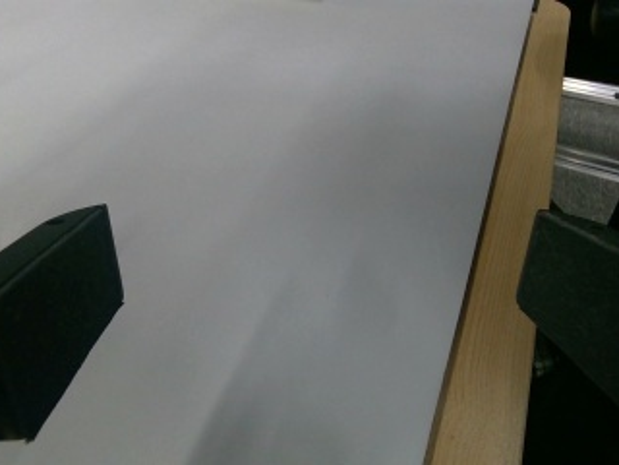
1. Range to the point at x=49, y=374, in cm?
The camera is 6.7 cm from the point at x=49, y=374.
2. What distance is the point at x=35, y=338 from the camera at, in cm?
The point at x=35, y=338 sits about 6.4 cm away.
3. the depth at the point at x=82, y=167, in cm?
20.9 cm.
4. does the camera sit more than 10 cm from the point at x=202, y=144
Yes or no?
yes
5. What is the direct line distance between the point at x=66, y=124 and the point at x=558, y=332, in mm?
Straight line: 251 mm.
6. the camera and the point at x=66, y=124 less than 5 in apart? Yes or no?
no
